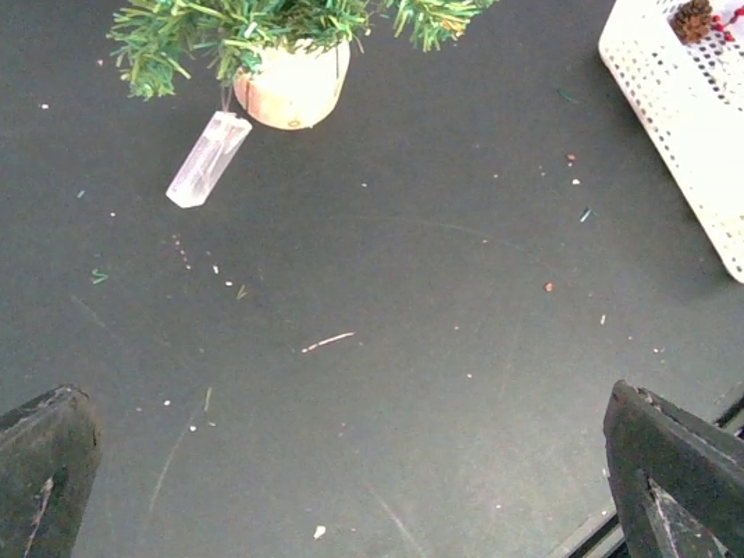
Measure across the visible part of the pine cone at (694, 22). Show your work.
Actual size ≈ 3.9 cm
Edges: (685, 5), (702, 38)
Size in the image = √((702 - 685)² + (38 - 5)²) = 37 px
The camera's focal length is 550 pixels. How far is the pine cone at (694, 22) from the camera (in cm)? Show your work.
Distance = focal length · actual size / size in the image = 550 · 3.9 / 37 = 58.0 cm
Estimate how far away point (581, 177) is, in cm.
50.8
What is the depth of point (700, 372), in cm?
46.7
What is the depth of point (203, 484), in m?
0.372
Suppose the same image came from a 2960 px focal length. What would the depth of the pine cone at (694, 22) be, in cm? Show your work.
Distance = focal length · actual size / size in the image = 2960 · 3.9 / 37 = 312.0 cm
